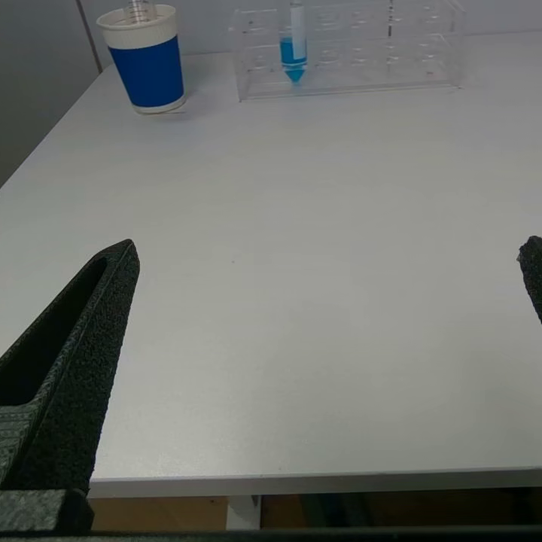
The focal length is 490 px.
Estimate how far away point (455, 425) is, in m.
0.23
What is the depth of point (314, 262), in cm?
31.9
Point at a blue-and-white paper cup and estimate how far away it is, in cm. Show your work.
Position in the image: (142, 42)
Opposite edges: (115, 63), (179, 56)
Span in pixels = √((179 − 115)² + (63 − 56)²) = 64 px
Physical span ≈ 6.3 cm
Distance = focal length × physical span ÷ span in pixels = 490 × 6.3 ÷ 64 = 48.2 cm
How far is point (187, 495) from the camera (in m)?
0.23
